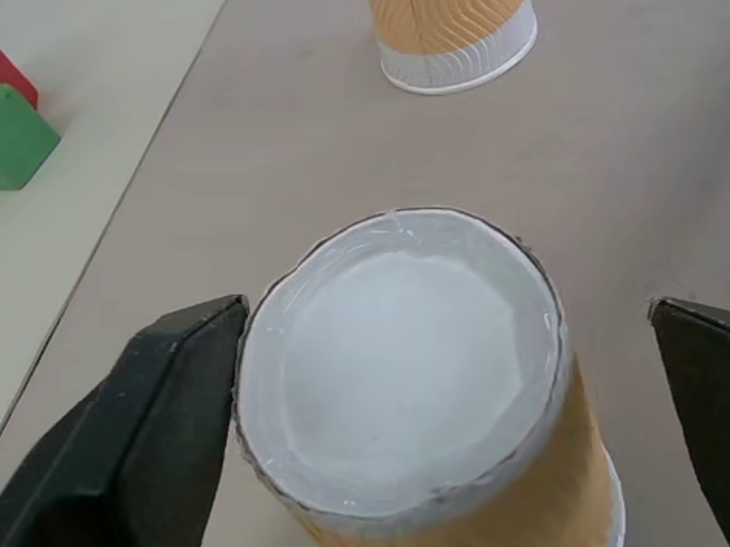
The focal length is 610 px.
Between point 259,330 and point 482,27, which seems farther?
point 482,27

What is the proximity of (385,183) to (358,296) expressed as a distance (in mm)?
147

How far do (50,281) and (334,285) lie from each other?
0.736 ft

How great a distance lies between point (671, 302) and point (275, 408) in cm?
6.4

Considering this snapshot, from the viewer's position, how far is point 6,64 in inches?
14.90

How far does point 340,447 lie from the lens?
83mm

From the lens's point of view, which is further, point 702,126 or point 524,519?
point 702,126

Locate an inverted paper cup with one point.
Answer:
[419,417]

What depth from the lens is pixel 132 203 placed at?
295mm

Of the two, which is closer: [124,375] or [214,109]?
[124,375]

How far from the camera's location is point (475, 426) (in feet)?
0.260

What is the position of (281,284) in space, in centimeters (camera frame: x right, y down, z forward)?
(-1.4, 0.2, 10.3)

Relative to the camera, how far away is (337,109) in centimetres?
28.3

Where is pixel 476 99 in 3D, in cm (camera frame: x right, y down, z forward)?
(4.6, -7.2, 25.3)

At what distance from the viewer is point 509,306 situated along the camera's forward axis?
8.8cm

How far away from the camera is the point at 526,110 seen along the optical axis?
0.238 metres

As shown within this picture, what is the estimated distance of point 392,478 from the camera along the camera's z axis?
0.078 metres

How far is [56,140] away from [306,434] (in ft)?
1.085
